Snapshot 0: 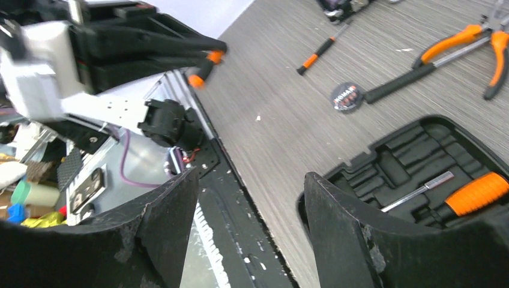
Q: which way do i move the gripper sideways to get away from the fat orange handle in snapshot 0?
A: left
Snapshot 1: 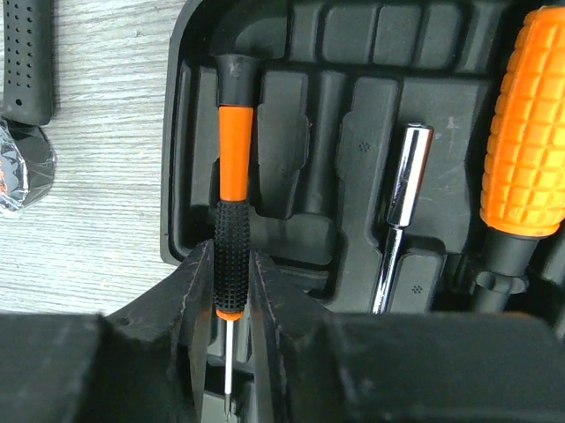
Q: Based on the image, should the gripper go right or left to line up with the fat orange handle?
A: right
